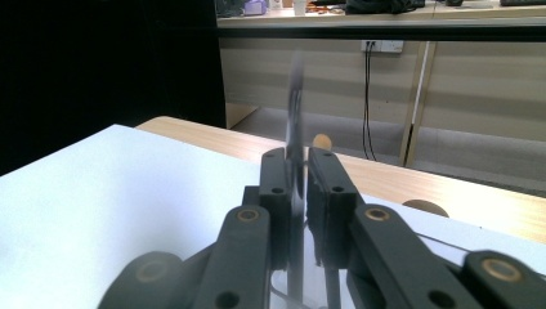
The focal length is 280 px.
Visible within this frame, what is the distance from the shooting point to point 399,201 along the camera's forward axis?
1.063 feet

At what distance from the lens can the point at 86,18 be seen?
107.6 centimetres

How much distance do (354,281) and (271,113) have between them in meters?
2.123

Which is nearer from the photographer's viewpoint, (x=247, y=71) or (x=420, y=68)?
(x=420, y=68)

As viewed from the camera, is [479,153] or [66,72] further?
[479,153]

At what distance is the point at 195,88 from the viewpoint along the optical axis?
1372 millimetres

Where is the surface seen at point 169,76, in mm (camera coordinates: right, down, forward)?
(-511, -383, 1384)

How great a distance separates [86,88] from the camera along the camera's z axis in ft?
3.619

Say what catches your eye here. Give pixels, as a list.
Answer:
- thin dark pen (295, 138)

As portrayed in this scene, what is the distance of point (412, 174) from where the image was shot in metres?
0.371

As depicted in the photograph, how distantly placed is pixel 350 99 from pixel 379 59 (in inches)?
9.25

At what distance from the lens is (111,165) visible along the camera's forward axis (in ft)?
1.364

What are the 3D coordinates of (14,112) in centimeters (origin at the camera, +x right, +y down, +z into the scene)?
(-85.4, -13.6, 92.2)

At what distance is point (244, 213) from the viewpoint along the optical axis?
2.75 inches

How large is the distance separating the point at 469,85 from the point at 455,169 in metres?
0.464

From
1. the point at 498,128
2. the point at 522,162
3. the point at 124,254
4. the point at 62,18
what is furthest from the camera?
the point at 522,162

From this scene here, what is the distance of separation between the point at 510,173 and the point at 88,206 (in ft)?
5.638

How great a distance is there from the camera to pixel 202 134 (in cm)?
52.5
